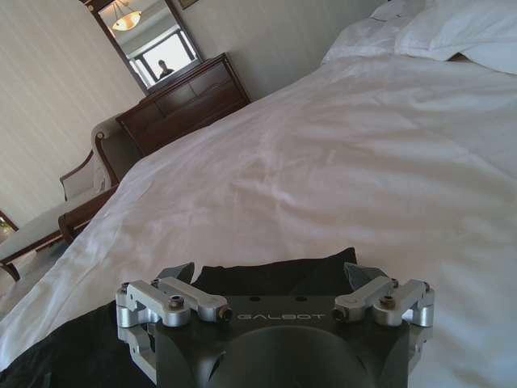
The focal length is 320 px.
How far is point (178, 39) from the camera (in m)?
3.039
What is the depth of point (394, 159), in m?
0.441
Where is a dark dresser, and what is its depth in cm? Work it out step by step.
Location: (208, 93)
Edges: (128, 133), (237, 77)
Apparent size = √((237 − 128)² + (133 − 77)²) = 123 px
Real size ≈ 113.6 cm
Depth = focal length × real size ÷ apparent size = 320 × 113.6 ÷ 123 = 295.5 cm
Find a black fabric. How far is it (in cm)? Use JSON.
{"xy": [83, 355], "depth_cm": 39.2}
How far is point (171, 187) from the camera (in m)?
0.845
